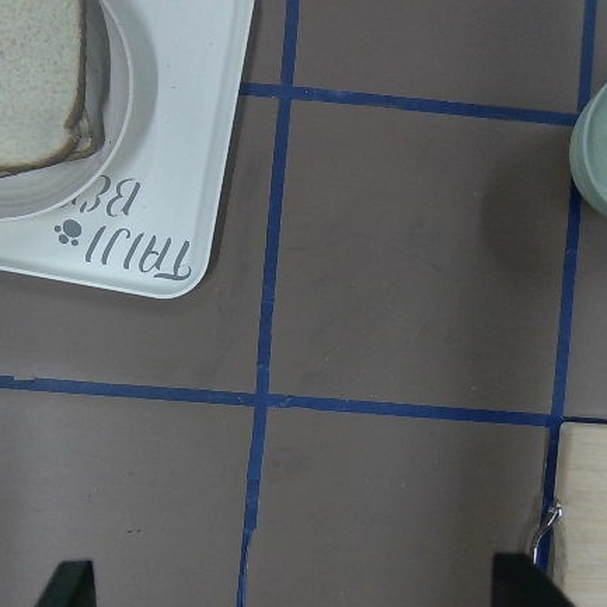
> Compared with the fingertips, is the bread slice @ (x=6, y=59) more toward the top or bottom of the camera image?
Top
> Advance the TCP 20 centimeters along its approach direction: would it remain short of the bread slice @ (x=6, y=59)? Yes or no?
Yes
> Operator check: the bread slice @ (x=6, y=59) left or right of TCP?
Left
